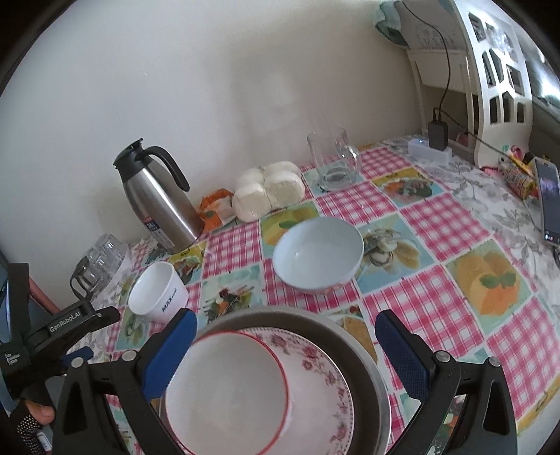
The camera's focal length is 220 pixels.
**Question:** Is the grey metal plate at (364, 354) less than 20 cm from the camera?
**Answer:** Yes

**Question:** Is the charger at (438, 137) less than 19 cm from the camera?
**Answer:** No

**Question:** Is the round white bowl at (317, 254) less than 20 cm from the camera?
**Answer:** No

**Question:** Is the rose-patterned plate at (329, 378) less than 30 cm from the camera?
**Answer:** Yes

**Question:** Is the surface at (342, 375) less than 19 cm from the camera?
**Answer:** Yes

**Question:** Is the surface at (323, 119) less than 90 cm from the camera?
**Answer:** Yes

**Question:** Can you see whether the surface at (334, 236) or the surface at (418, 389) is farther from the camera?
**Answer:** The surface at (334, 236)

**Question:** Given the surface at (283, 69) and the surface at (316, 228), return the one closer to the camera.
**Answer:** The surface at (316, 228)

